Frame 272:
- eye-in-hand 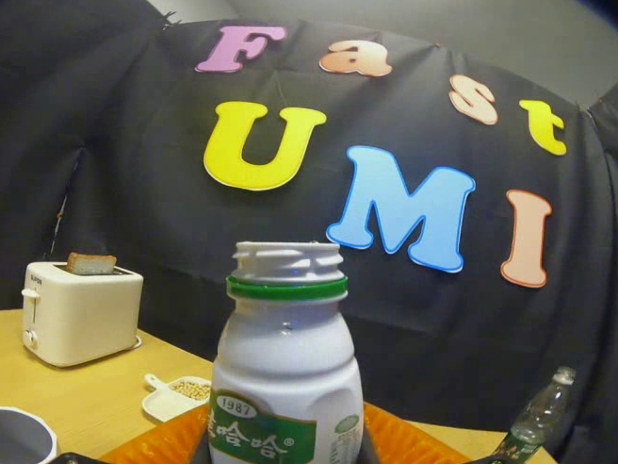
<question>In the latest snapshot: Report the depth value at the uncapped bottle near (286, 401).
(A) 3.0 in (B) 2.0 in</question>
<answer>(A) 3.0 in</answer>
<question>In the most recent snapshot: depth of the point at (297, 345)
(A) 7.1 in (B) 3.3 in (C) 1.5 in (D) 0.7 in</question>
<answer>(B) 3.3 in</answer>
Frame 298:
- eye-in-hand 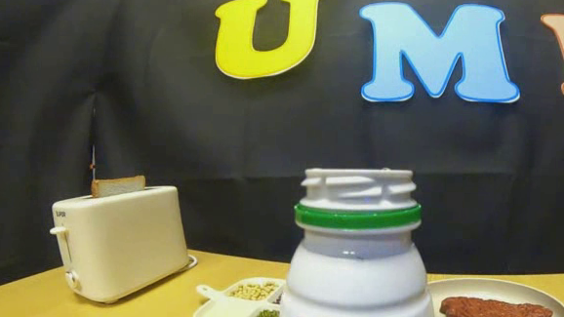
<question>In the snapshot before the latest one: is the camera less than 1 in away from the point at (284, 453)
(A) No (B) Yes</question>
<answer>(A) No</answer>
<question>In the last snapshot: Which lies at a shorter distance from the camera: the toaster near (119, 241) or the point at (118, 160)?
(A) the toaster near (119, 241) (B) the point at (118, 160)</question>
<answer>(A) the toaster near (119, 241)</answer>
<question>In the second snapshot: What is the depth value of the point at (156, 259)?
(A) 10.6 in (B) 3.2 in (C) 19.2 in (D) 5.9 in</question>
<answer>(C) 19.2 in</answer>
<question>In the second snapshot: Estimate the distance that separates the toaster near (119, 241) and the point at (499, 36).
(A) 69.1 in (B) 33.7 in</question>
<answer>(B) 33.7 in</answer>
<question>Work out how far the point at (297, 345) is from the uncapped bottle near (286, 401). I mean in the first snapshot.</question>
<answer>0.8 in.</answer>
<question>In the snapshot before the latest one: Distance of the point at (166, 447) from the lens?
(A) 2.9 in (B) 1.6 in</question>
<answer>(A) 2.9 in</answer>
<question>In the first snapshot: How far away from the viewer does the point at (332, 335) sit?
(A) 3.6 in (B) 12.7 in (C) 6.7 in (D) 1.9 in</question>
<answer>(A) 3.6 in</answer>
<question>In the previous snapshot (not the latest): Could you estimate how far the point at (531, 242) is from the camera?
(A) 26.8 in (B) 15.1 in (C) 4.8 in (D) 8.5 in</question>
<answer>(A) 26.8 in</answer>
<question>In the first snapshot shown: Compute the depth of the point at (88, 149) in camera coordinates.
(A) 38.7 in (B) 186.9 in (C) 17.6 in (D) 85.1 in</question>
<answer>(A) 38.7 in</answer>
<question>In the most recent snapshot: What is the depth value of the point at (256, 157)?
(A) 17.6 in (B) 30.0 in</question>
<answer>(B) 30.0 in</answer>
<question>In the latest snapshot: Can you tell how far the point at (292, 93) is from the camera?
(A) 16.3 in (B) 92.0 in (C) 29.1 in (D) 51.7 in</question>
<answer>(C) 29.1 in</answer>
